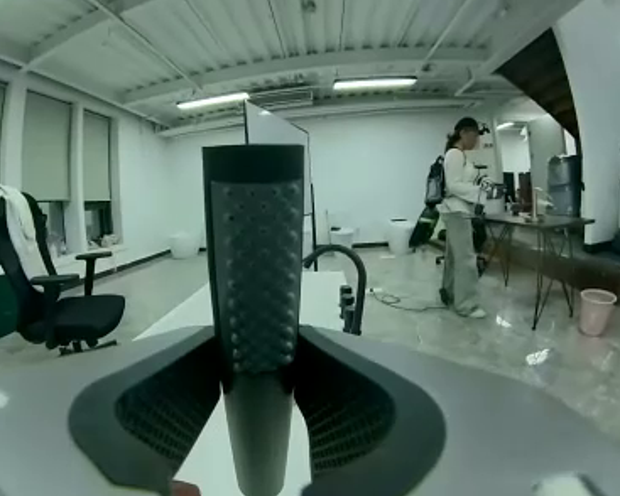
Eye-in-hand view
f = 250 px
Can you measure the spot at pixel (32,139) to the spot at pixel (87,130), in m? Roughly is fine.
0.97 m
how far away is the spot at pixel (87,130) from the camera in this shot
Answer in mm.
2673 mm
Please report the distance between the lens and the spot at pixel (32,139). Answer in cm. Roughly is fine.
183 cm
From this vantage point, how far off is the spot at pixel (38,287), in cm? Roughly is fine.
92 cm
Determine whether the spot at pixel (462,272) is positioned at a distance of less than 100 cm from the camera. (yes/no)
No
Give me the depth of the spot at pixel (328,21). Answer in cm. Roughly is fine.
216 cm
